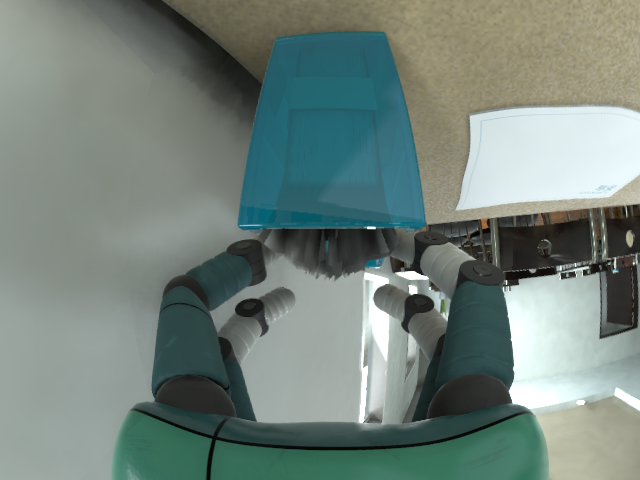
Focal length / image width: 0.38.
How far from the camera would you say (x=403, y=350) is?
8.105 feet

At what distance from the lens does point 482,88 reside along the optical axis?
0.445ft

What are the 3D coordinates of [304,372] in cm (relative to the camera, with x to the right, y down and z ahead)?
(-1.6, 13.7, 22.8)

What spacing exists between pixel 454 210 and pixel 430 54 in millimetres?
335

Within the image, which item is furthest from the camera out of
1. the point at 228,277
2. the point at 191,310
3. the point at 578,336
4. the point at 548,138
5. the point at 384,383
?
the point at 578,336

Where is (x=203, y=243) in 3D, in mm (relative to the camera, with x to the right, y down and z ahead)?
(-74, 2, 145)

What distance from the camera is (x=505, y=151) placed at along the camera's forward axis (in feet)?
0.667

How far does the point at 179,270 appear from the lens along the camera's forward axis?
127mm

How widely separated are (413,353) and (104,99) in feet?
13.745

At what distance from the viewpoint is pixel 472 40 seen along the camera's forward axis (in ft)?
0.321

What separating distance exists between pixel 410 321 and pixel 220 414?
10.0cm

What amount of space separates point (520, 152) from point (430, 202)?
182 millimetres

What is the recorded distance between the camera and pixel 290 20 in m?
0.103

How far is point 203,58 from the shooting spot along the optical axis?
0.460ft

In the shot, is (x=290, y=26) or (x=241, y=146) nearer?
(x=290, y=26)

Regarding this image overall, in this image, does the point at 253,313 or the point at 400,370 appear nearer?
the point at 253,313

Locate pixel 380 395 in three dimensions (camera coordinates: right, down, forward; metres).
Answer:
(0.488, 1.255, 1.670)

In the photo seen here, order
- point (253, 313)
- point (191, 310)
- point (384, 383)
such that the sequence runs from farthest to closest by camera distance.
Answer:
point (384, 383)
point (253, 313)
point (191, 310)

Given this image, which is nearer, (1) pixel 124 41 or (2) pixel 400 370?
(1) pixel 124 41

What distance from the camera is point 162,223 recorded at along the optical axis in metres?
0.119

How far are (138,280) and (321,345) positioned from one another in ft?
0.698

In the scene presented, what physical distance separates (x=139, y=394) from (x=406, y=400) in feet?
12.139

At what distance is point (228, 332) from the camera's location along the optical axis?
0.104m
